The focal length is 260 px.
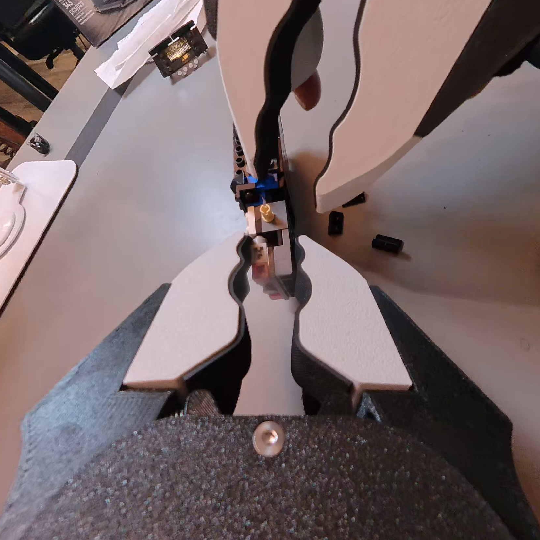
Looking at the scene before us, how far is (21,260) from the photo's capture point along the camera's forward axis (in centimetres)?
30.6

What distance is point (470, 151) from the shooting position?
164 mm

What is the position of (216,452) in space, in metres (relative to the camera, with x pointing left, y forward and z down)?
(0.009, 0.049, 0.032)

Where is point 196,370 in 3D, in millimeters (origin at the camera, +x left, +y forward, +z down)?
(18, 66, 24)

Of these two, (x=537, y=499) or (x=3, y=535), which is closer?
(x=3, y=535)

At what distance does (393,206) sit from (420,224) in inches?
0.80

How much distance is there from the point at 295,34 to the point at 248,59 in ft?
0.058

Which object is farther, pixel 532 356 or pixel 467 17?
pixel 532 356

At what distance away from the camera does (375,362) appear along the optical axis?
0.068m

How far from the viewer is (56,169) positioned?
1.146 ft

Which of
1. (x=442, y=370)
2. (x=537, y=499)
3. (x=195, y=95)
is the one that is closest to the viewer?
(x=442, y=370)

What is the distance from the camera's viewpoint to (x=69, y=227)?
30.1 centimetres

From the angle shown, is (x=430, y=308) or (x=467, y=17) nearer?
(x=467, y=17)

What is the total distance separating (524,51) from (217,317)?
10.9 cm

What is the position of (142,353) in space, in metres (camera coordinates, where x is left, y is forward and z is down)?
(0.033, 0.070, 0.021)

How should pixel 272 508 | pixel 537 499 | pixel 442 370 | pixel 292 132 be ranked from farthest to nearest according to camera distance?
pixel 292 132, pixel 537 499, pixel 442 370, pixel 272 508

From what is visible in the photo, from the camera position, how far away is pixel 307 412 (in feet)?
0.503

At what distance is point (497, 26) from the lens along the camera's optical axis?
0.176 ft

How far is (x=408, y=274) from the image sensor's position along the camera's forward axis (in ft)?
0.511

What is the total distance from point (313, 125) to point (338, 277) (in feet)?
0.580

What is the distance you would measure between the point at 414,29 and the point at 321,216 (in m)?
0.130

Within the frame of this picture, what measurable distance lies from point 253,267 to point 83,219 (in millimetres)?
270

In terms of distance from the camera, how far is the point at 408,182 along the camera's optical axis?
0.569 feet
